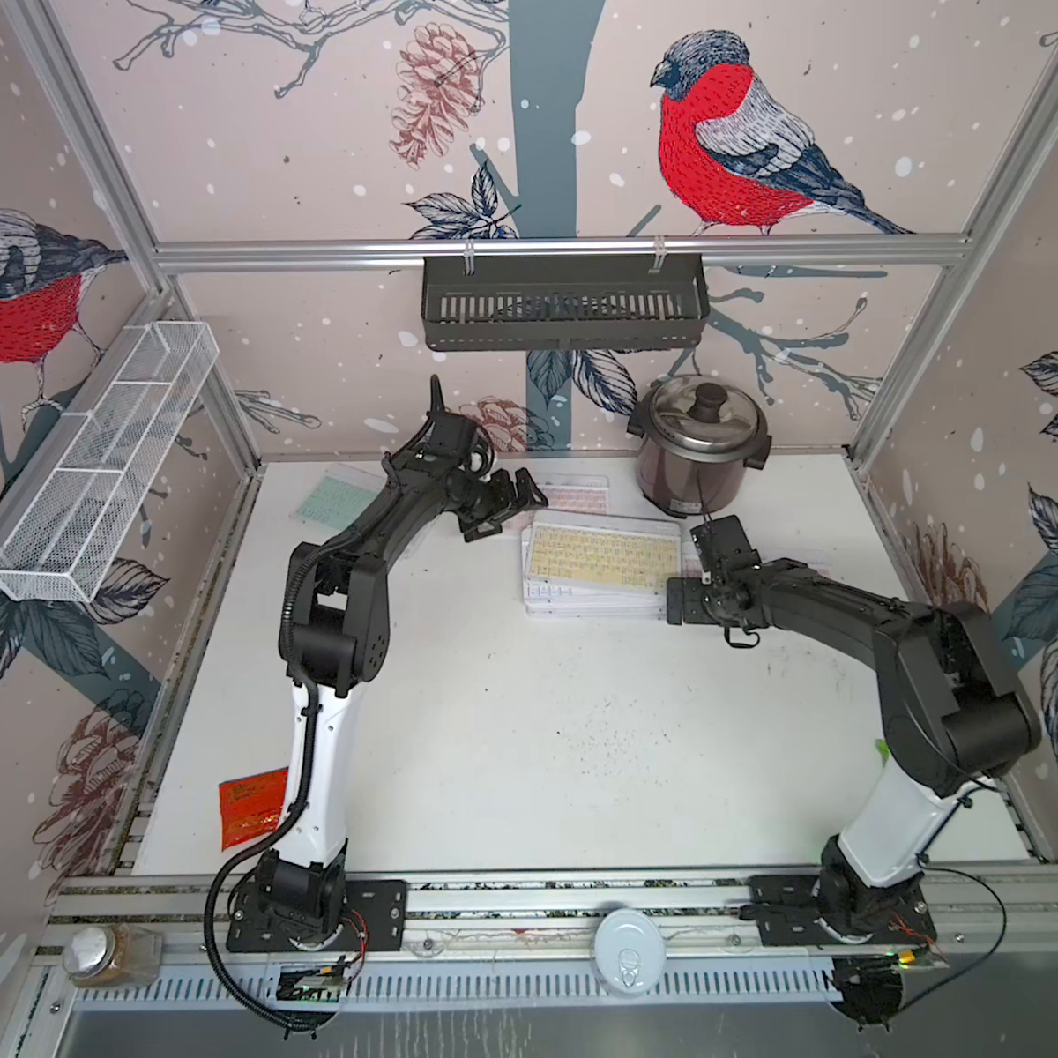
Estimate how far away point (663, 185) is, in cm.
90.7
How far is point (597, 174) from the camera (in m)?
0.90
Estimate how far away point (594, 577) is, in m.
1.01
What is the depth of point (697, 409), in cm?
102.7
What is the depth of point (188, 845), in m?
0.81
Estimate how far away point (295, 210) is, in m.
0.92
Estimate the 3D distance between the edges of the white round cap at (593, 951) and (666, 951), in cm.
7.7
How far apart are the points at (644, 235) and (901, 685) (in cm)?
71.3
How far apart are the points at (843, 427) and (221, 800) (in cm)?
119.9
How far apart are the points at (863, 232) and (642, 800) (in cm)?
86.9
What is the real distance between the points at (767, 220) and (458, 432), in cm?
55.4
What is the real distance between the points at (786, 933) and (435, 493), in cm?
64.6
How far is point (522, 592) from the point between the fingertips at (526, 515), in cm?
12.2
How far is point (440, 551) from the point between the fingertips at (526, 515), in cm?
18.3
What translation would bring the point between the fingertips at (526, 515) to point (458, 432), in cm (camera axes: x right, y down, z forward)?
-9.3, -11.2, -16.1
